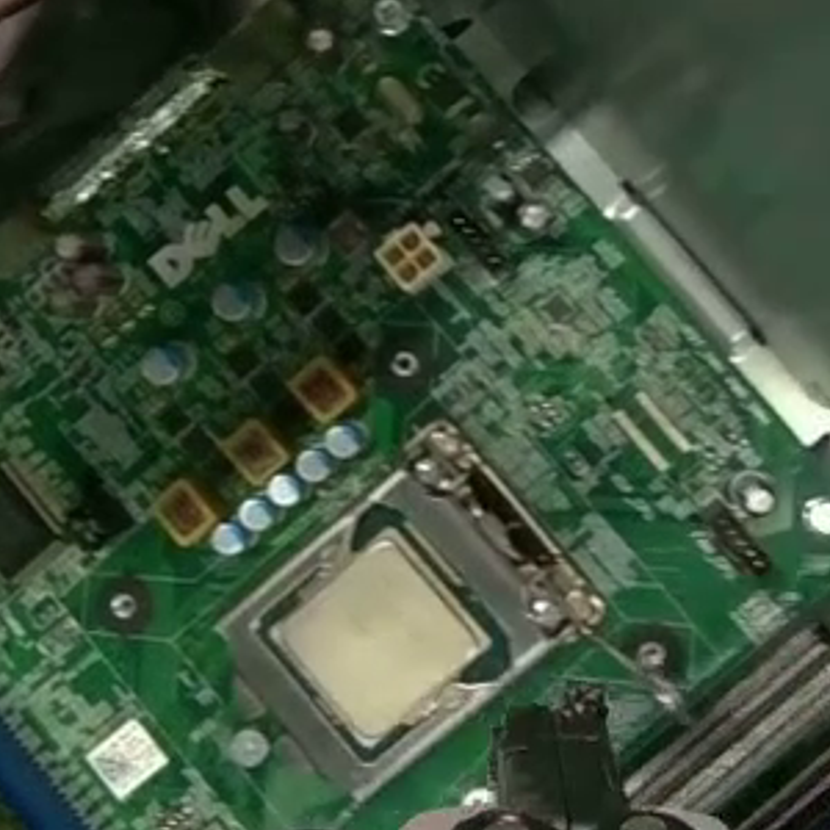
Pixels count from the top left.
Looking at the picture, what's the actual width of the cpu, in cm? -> Somewhere near 3.2 cm.
